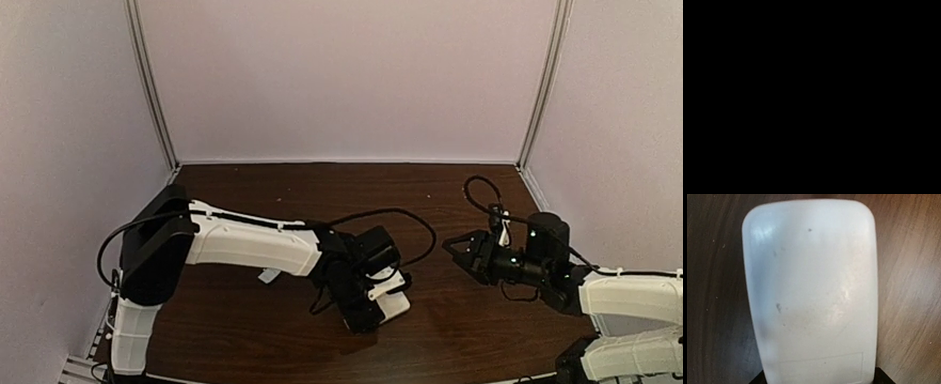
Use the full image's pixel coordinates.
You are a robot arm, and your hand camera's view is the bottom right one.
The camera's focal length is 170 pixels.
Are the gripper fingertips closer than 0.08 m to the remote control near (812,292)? yes
